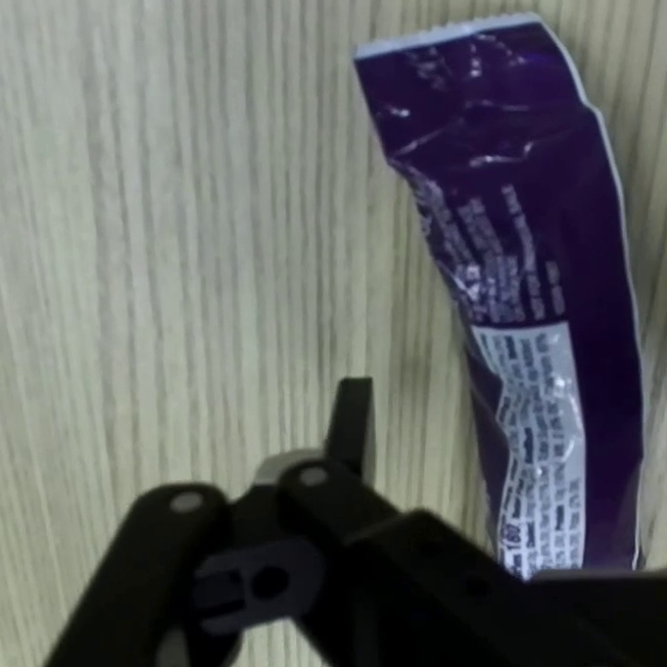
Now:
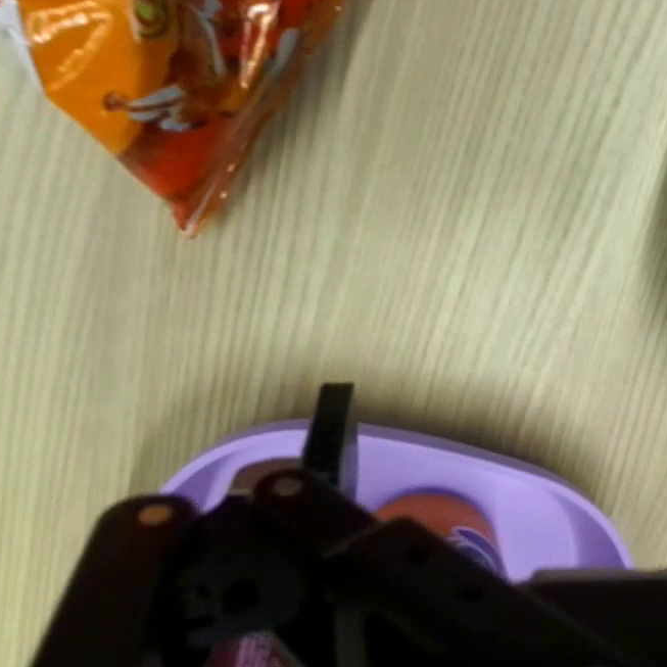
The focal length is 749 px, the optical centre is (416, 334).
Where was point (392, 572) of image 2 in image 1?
on the gripper
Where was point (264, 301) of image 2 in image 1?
out of view
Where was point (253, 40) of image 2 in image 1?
out of view
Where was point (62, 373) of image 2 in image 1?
out of view
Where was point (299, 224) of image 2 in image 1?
out of view
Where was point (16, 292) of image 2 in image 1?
out of view
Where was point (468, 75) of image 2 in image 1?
out of view
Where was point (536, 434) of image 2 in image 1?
out of view
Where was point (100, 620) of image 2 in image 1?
on the gripper
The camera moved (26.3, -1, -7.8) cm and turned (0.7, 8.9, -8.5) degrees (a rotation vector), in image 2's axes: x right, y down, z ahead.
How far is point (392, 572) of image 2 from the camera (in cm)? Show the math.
In image 1: it moves with the camera, so can't triangulate
Depth ≈ 9.0 cm
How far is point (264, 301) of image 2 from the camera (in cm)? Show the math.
In image 1: out of view, so can't triangulate
Depth ≈ 26.0 cm
